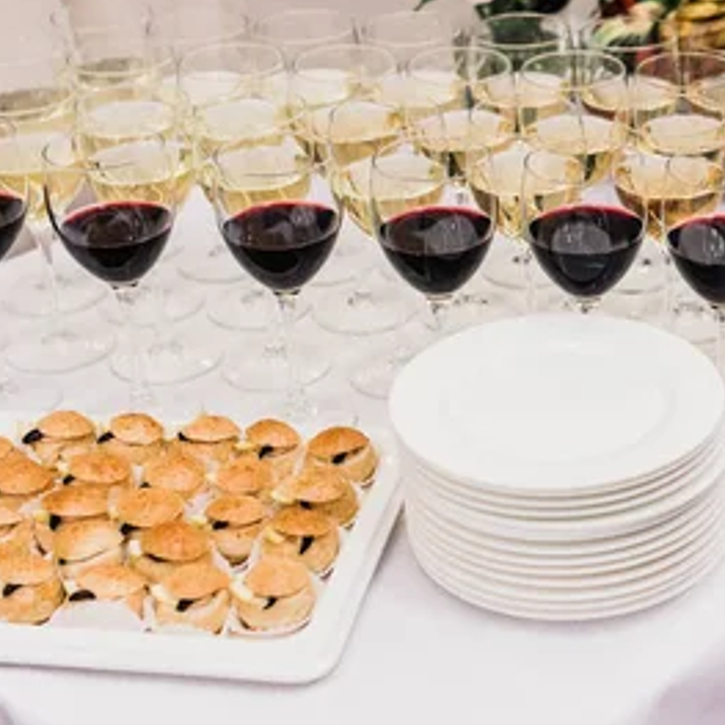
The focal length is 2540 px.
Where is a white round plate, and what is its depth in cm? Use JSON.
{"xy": [558, 403], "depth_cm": 137.1}
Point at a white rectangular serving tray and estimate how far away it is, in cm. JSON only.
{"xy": [114, 649], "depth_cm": 126.4}
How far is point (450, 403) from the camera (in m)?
1.361
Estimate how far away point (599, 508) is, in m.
1.272
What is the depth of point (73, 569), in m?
1.308
